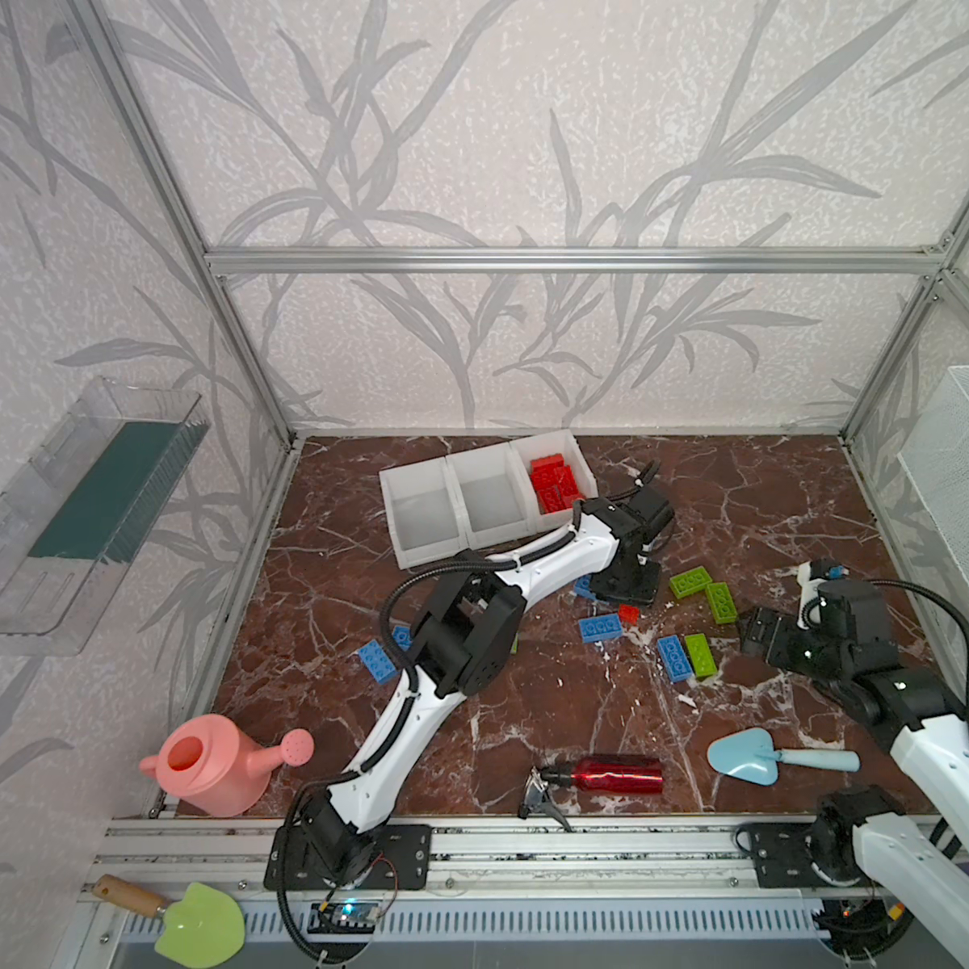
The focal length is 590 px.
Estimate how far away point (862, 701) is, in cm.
56.8
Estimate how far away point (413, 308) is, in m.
1.05
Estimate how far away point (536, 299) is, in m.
1.04
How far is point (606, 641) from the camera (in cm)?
94.3
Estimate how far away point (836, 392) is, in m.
1.21
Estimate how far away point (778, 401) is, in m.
1.23
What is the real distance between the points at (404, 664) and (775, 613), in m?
0.46
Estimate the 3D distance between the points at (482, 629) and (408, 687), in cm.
11.3
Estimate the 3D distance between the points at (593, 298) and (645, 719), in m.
0.69
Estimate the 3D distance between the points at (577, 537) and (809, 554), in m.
0.56
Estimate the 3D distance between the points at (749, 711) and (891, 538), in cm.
49.4
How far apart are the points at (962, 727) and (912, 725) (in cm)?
4.1
